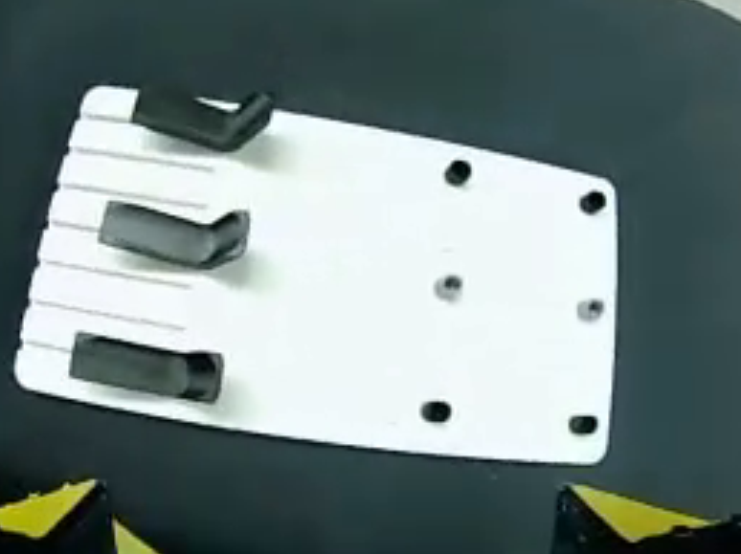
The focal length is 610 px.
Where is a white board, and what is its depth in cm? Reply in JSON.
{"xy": [340, 325], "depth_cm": 28.4}
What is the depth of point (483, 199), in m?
0.308
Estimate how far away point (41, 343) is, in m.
0.263
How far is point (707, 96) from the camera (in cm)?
36.5
